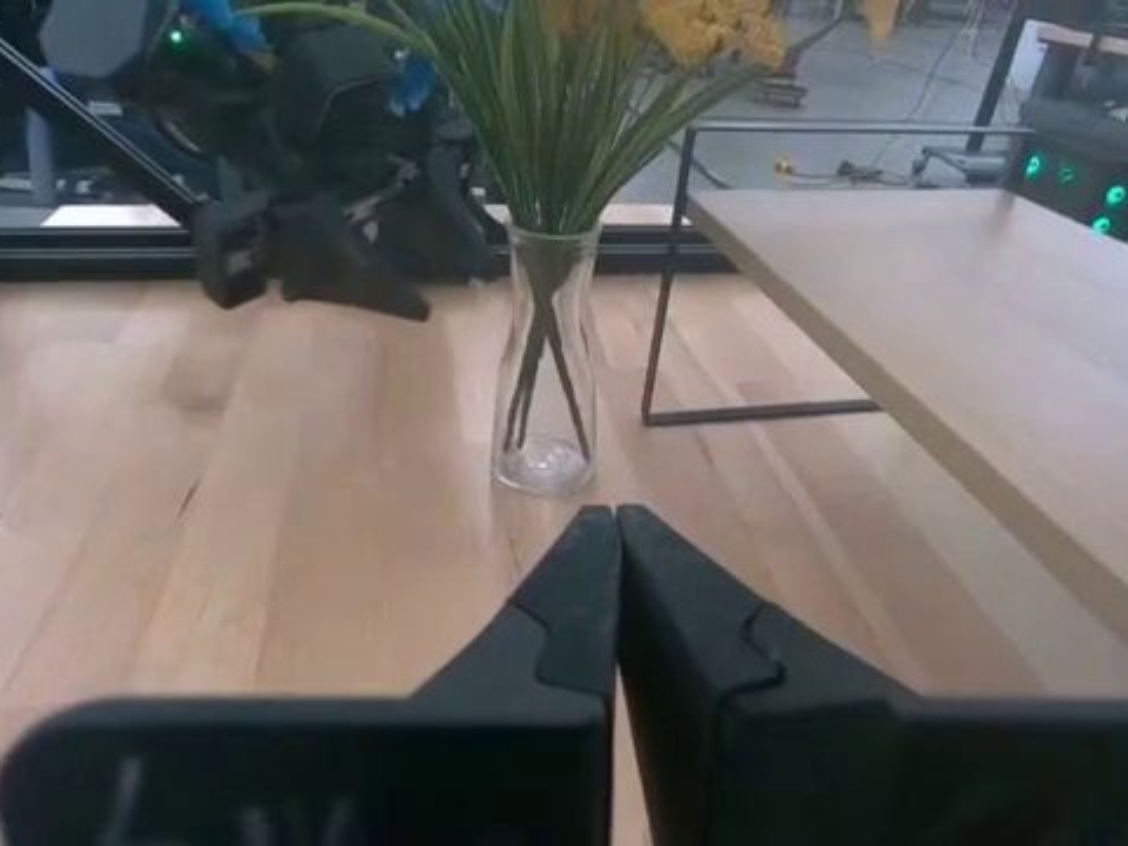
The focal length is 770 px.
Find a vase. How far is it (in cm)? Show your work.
Pixel: (544, 388)
Opposite edges: (504, 361), (591, 362)
Apparent size = √((591 - 504)² + (362 - 361)²) = 87 px
Physical size ≈ 4.4 cm
Distance from the camera = focal length · physical size / apparent size = 770 · 4.4 / 87 = 38.9 cm
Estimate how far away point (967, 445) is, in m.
0.208
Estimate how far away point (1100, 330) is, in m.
0.275
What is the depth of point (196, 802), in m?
0.034
